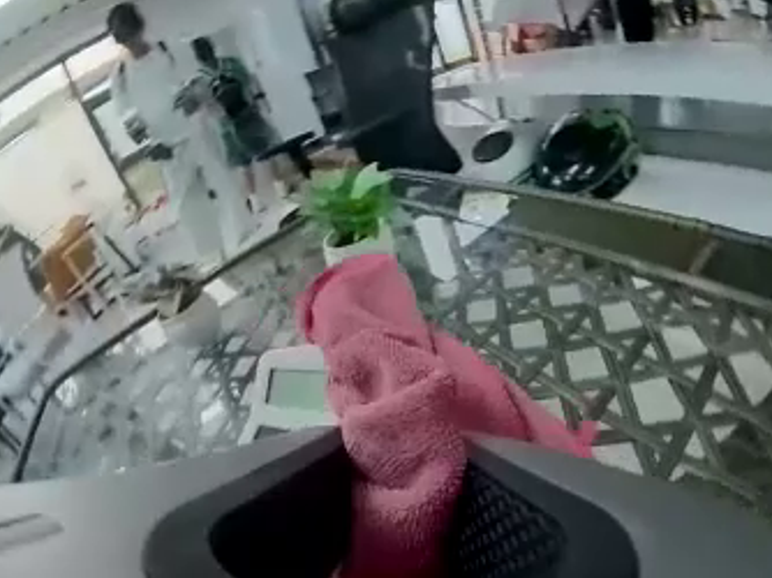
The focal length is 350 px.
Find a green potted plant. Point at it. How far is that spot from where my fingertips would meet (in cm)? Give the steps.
Where the fingertips would meet: pixel (376, 421), depth ≈ 10.7 cm
Green potted plant: pixel (347, 204), depth ≈ 25.7 cm
Ahead = object depth - fingertip depth = 25.7 - 10.7 = 15.0 cm
Right of the fingertips ≈ -3.1 cm
Down from the fingertips ≈ -9.4 cm
Distance = √(ahead² + right² + down²) = √(15.0² + (-3.1)² + (-9.4)²) = 18.0 cm
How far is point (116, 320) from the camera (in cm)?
239.6
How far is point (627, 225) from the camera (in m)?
0.246
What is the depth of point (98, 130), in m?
3.268
